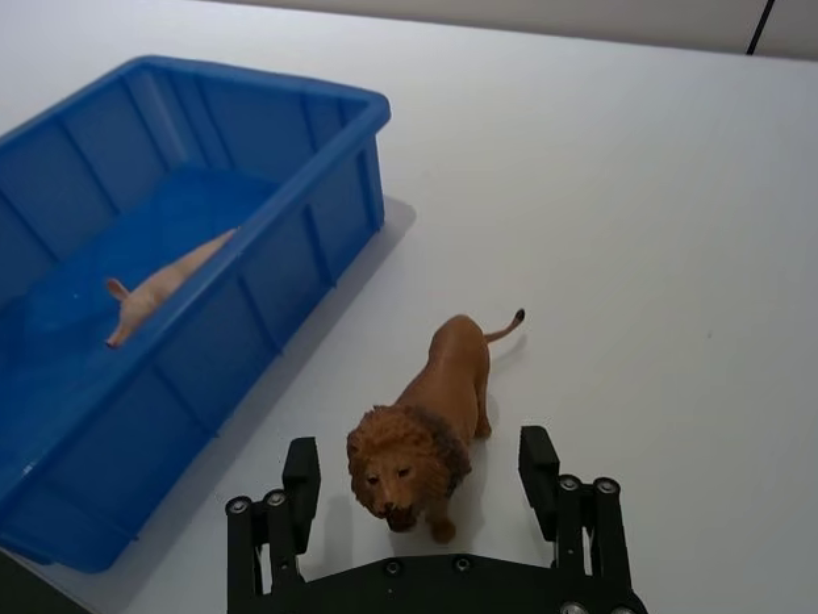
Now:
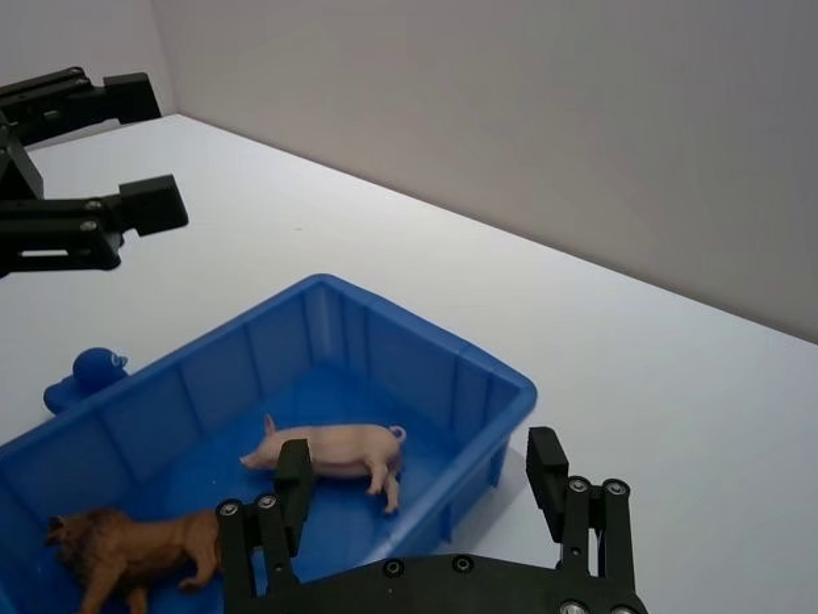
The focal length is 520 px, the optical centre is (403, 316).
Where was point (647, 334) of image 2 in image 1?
[524, 72]
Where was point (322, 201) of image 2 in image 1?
[161, 31]
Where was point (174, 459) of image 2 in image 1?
[29, 290]
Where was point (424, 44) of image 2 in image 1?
out of view
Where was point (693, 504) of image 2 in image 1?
[579, 199]
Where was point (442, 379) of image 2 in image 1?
[297, 132]
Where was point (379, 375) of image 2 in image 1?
[240, 161]
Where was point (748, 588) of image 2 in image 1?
[634, 251]
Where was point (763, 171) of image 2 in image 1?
out of view
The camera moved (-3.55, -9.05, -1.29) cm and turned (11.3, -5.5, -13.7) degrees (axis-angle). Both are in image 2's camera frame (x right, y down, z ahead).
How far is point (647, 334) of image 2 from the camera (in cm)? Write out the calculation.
In image 1: (524, 72)
Lens distortion: small
Without the rotation = (524, 72) rotated by (-11.3, 5.5, 13.7) degrees = (609, 221)
Parallax in y = 221 - 334 = -113 px
Pixels from centre = 221 - 316 = -95 px
Depth = (focal length * move down - pixels from centre * move ahead) / parallax = (520 * (-9.05) - (-95) * (-1.29)) / (-113) = (-4706 - 122.55) / (-113) = -4828.55 / (-113) = 42.7 cm
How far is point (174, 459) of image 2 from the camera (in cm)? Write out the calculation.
In image 1: (29, 290)
Lens distortion: small
Without the rotation = (29, 290) rotated by (-11.3, 5.5, 13.7) degrees = (105, 314)
Parallax in y = 314 - 459 = -145 px
Pixels from centre = 314 - 316 = -2 px
Depth = (focal length * move down - pixels from centre * move ahead) / parallax = (520 * (-9.05) - (-2) * (-1.29)) / (-145) = (-4706 - 2.58) / (-145) = -4708.58 / (-145) = 32.5 cm
